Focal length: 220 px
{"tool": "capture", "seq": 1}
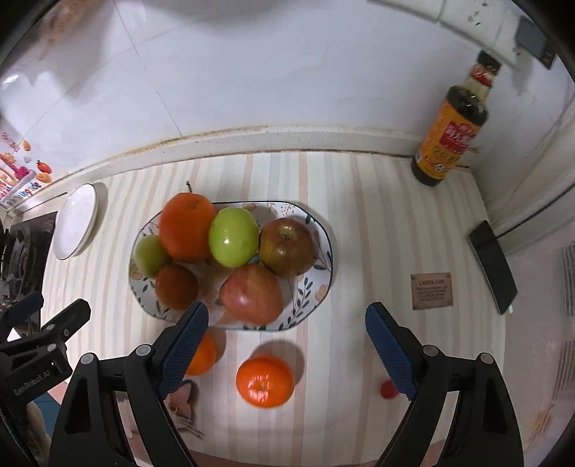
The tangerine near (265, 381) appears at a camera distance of 8 inches.
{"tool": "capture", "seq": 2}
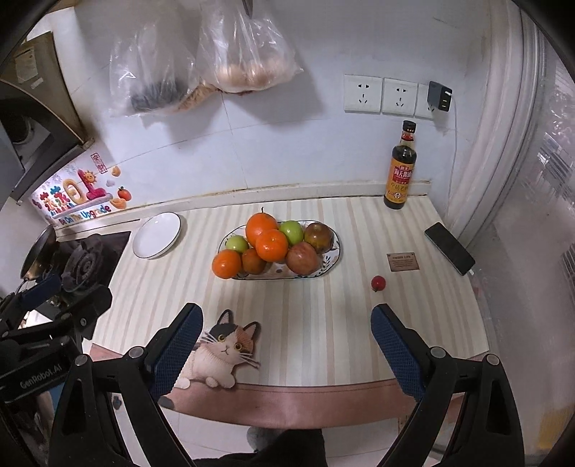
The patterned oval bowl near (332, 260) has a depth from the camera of 18 inches.
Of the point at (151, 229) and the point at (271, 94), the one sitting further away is the point at (151, 229).
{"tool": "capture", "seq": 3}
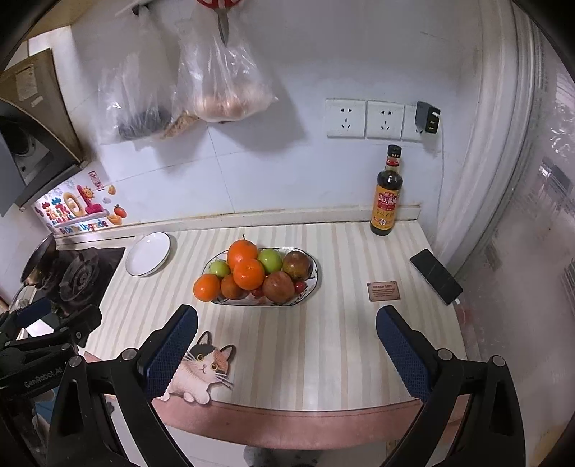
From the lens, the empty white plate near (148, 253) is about 24 inches away.
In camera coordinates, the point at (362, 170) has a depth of 20 inches.
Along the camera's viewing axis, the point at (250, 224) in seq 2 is 19 inches out.
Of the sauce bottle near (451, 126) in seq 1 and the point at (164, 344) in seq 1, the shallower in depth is the point at (164, 344) in seq 1.
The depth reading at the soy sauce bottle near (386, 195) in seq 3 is 19 inches.
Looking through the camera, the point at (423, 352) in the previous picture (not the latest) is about 3 inches away.
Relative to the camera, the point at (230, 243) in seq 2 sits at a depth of 19 inches.
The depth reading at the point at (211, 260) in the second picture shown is 21 inches.
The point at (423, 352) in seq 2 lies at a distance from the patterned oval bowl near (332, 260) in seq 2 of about 16 inches.
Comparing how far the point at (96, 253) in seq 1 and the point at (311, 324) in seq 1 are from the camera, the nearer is the point at (311, 324) in seq 1.
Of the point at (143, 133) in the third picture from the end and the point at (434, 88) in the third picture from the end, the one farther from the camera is the point at (143, 133) in the third picture from the end.
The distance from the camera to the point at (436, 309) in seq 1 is 10 inches.
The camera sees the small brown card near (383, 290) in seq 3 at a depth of 18 inches.
